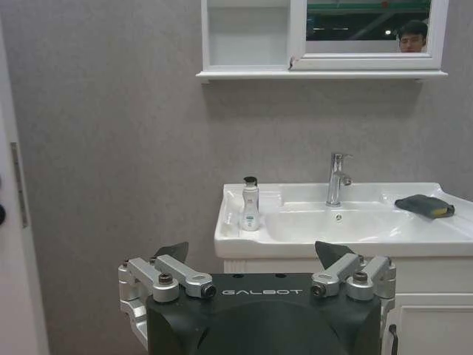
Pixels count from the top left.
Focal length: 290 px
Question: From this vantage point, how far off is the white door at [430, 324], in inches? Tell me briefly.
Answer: About 25.6 inches from the camera.

